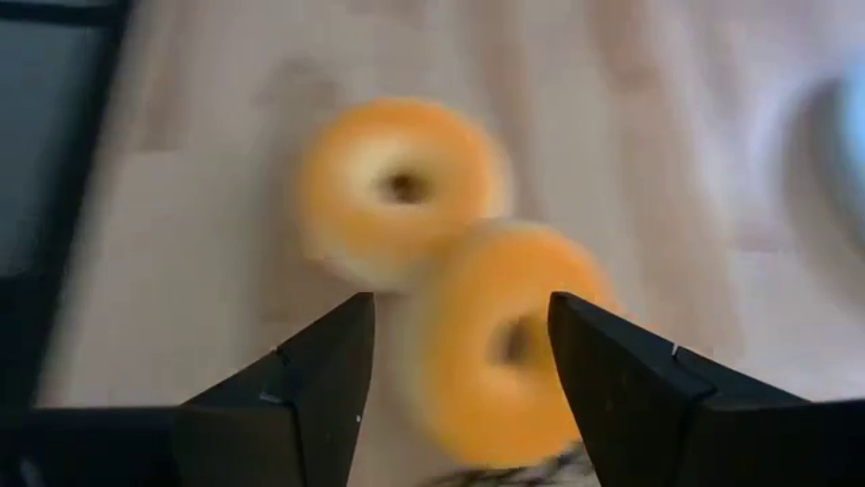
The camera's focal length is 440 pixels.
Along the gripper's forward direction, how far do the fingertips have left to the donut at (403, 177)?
3.0 inches
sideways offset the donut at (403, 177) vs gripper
left 0.8 inches
